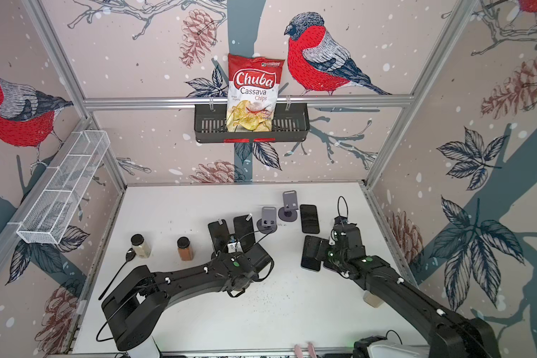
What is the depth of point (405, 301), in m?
0.507
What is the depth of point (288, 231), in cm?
106.5
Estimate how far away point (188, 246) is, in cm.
91.7
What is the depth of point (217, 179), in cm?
126.3
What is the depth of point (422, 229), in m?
0.956
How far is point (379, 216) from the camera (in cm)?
117.6
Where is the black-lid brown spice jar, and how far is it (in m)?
(183, 243), 0.908 m
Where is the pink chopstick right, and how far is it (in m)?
(312, 348), 0.794 m
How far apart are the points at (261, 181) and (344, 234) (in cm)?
64.9
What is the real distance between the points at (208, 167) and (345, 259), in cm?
74.8
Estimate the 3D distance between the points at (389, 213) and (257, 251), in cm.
76.8
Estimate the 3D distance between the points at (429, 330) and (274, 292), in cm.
49.8
